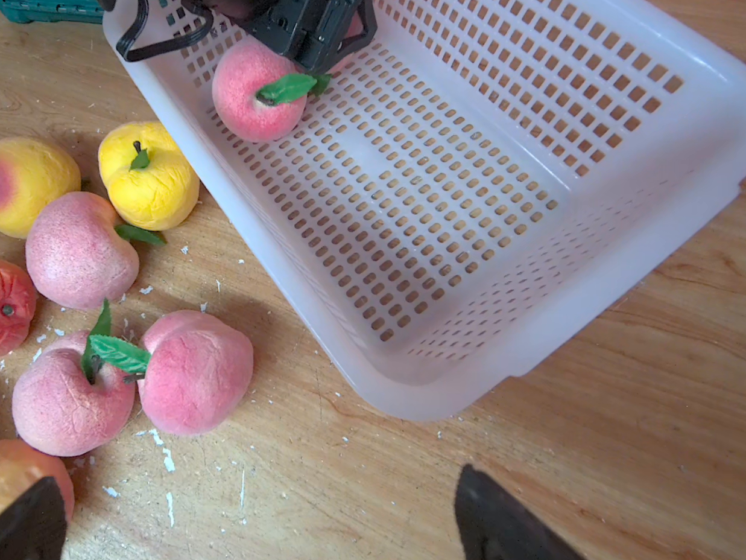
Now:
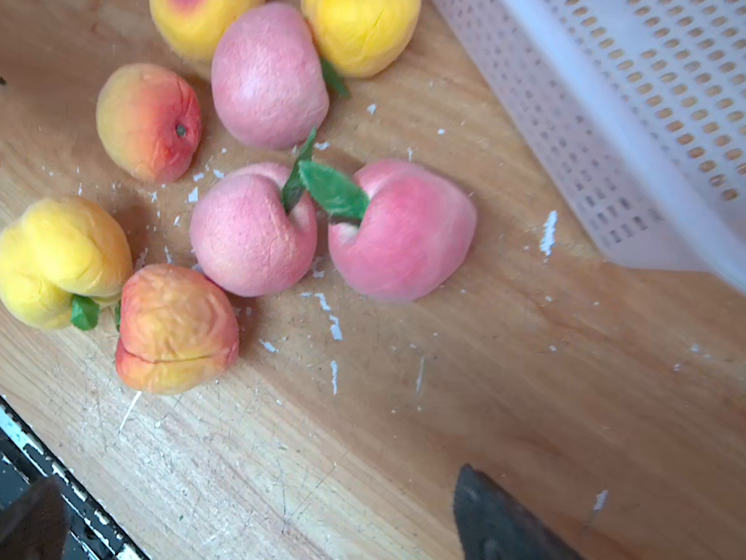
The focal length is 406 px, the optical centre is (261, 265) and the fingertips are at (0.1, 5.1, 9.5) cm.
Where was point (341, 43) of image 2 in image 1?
[133, 214]
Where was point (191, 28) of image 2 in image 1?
[7, 220]
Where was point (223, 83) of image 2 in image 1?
[32, 269]
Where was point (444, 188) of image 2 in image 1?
[205, 339]
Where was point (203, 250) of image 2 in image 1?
[19, 429]
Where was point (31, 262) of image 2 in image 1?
out of view
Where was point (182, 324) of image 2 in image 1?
[0, 508]
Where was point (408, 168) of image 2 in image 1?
[183, 322]
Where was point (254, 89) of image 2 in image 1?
[55, 272]
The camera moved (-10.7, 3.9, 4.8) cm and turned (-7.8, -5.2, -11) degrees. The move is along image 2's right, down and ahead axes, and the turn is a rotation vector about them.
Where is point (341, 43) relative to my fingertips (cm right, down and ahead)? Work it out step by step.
In image 1: (133, 214)
Lens distortion: small
Corrected for the turn = (133, 214) rotated by (7.8, 5.2, 11) degrees = (186, 138)
Shift in x = 186 - 341 = -155 px
Pixels from centre = 186 - 261 = -75 px
Depth = (focal length · move right - pixels from centre · move ahead) / shift = (406 · (-10.7) - (-75) · 4.8) / (-155) = (-4344.2 - (-360)) / (-155) = -3984.2 / (-155) = 25.7 cm
Right of the camera ≈ 5.1 cm
Down from the camera ≈ -13.1 cm
From the fingertips = (right, down, depth) - fingertips = (5.1, -13.1, 25.7) - (0.1, 5.1, 9.5) = (5.0, -18.2, 16.2) cm
Is that point where the fingertips would close? no
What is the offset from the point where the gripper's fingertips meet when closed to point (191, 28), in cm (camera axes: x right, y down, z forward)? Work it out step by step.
In image 1: (7, 220)
Lens distortion: small
Corrected for the turn = (7, 220) rotated by (7.8, 5.2, 11) degrees = (66, 123)
Shift in x = 66 - 191 = -125 px
Pixels from centre = 66 - 261 = -195 px
Depth = (focal length · move right - pixels from centre · move ahead) / shift = (406 · (-10.7) - (-195) · 4.8) / (-125) = (-4344.2 - (-936)) / (-125) = -3408.2 / (-125) = 27.3 cm
Right of the camera ≈ -4.7 cm
Down from the camera ≈ -14.9 cm
From the fingertips = (right, down, depth) - fingertips = (-4.7, -14.9, 27.3) - (0.1, 5.1, 9.5) = (-4.8, -20.0, 17.8) cm
Is that point where the fingertips would close? no
